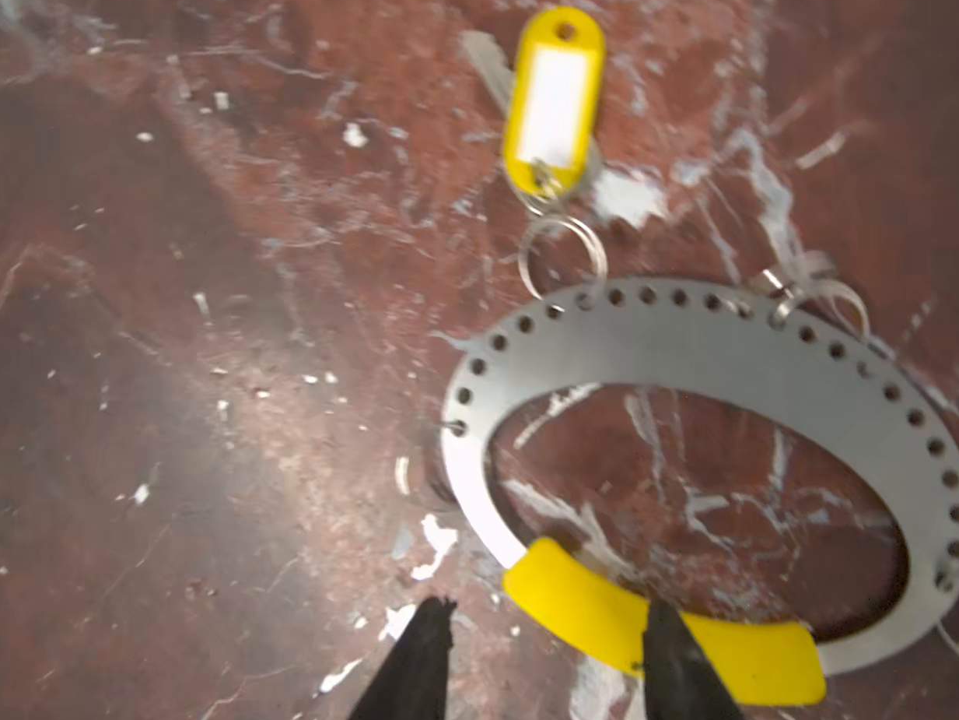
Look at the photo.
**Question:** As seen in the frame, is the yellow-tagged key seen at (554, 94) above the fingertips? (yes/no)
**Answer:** yes

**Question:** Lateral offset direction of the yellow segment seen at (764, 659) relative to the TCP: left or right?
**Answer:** right

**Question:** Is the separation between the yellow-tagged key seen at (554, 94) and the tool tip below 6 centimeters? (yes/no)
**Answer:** no

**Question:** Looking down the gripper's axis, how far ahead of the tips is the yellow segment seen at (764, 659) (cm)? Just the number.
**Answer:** 1.9

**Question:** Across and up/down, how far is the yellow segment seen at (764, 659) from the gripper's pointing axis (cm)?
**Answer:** 5.8 right and 4.1 down

